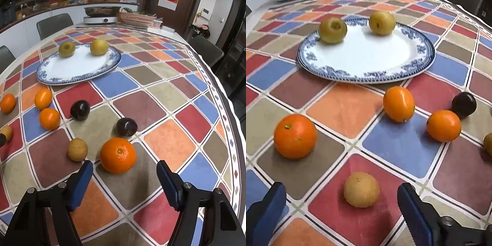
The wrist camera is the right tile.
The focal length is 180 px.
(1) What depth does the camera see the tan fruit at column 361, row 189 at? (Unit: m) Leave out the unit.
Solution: 0.123
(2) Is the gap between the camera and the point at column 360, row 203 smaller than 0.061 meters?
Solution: no
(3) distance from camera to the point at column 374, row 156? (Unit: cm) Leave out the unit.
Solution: 16.3
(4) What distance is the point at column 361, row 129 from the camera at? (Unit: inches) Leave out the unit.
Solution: 7.1
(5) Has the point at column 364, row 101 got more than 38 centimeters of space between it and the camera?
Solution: no
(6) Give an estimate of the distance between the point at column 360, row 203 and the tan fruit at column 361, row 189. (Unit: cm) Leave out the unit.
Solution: 1.0
